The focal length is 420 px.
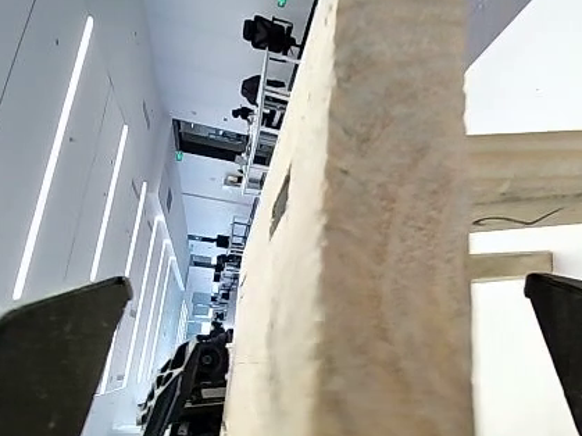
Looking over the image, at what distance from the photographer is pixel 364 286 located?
0.07 m

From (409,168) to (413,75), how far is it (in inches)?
0.74

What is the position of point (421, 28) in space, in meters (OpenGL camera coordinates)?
(0.025, 0.036, -0.083)

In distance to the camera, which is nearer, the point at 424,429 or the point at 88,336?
the point at 424,429

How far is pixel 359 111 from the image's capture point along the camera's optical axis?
0.07 m

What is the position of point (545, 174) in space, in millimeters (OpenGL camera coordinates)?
(63, 11, -102)

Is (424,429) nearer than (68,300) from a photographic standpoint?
Yes

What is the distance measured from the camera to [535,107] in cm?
36.7

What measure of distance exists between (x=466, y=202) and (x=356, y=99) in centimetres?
2.7

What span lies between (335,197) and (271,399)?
35mm

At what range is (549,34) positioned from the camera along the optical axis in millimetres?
368

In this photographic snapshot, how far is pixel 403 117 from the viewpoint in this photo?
77 millimetres

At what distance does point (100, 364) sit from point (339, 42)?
0.08 metres

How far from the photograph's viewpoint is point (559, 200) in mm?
106

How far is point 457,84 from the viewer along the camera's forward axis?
0.08 m

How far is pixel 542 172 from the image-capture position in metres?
0.10

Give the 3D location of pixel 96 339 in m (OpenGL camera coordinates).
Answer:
(-0.040, -0.025, -0.088)

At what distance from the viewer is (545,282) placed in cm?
8.6

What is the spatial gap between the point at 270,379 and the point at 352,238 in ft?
0.09
